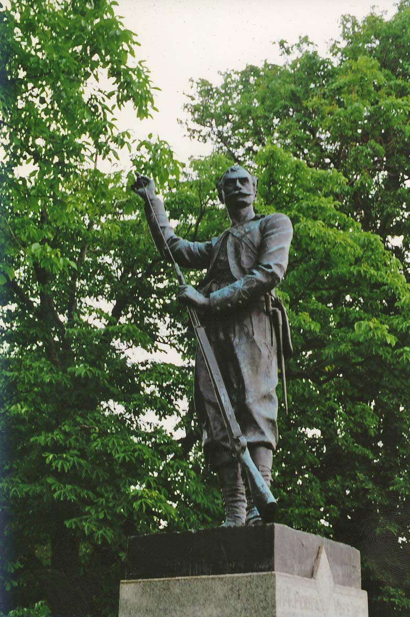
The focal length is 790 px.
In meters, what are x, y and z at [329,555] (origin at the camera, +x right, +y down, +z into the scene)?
(0.68, 1.34, 4.26)

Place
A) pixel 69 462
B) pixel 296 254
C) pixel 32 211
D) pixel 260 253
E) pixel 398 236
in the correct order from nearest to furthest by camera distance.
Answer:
1. pixel 260 253
2. pixel 32 211
3. pixel 69 462
4. pixel 296 254
5. pixel 398 236

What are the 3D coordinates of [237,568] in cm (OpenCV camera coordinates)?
(16, 128, 387)

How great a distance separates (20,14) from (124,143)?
5.82 feet

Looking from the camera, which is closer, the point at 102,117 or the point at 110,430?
the point at 102,117

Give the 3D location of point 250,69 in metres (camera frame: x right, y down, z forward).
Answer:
(1.09, -5.67, 18.61)

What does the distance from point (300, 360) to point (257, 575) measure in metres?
10.1

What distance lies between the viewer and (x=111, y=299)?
46.9 feet

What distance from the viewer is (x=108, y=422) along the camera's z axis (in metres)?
12.1

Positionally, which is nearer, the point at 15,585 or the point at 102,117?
the point at 102,117

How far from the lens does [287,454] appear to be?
13452 millimetres

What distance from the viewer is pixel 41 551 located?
44.1ft

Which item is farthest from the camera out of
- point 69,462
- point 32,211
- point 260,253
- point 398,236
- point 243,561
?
point 398,236

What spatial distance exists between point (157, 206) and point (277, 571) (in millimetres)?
2637

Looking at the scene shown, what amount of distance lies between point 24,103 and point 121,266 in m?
6.13

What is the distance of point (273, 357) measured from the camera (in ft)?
15.6

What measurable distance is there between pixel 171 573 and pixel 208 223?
33.7ft

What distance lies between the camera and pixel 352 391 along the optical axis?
13.9 metres

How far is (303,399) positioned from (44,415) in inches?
169

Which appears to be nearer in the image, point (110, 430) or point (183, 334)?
point (110, 430)

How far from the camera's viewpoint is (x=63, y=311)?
46.8 ft

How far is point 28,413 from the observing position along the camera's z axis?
1213 centimetres

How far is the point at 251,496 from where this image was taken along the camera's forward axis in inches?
173
